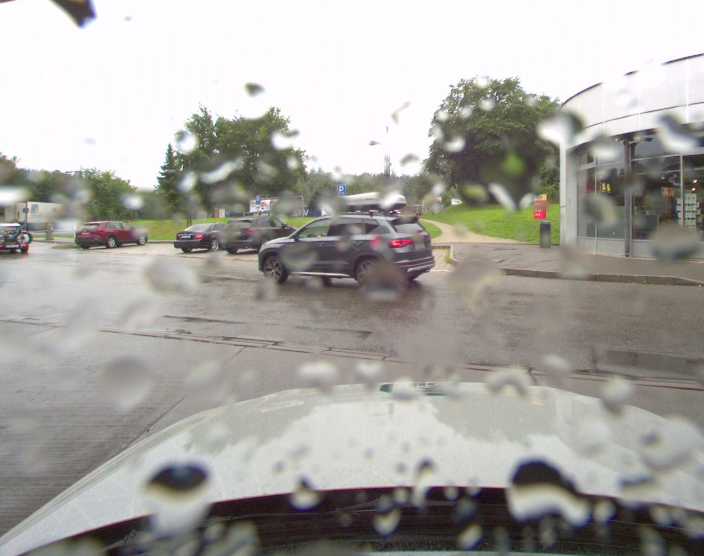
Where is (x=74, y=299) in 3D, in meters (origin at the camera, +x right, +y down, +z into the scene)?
(-5.24, 0.32, 9.71)

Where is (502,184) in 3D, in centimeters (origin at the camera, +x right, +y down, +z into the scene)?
(1599, -963, 4595)

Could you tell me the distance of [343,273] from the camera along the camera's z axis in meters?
9.87

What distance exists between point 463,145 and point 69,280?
40572 mm

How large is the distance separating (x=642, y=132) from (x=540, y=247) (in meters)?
5.55

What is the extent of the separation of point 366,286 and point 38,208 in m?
77.8

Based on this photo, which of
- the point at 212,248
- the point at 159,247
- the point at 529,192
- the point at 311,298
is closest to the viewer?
the point at 311,298

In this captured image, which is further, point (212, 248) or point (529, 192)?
point (529, 192)

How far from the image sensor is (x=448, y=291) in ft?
29.2

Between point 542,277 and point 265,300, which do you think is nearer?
point 265,300

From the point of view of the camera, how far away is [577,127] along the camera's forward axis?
14293 mm

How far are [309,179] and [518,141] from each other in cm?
2663

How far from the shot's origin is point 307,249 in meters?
10.3

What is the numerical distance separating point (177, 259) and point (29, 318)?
12.1 metres

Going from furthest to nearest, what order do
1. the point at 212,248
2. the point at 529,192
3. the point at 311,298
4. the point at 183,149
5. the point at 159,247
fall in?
the point at 183,149 → the point at 529,192 → the point at 159,247 → the point at 212,248 → the point at 311,298

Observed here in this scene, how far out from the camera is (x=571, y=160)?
15462mm

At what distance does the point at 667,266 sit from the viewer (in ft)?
32.8

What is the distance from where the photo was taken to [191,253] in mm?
22679

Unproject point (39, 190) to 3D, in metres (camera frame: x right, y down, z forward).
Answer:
(-53.66, -15.52, 85.87)

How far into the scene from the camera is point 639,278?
9.00m

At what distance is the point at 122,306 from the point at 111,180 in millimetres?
76969

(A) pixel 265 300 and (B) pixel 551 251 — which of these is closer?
(A) pixel 265 300

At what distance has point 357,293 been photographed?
365 inches
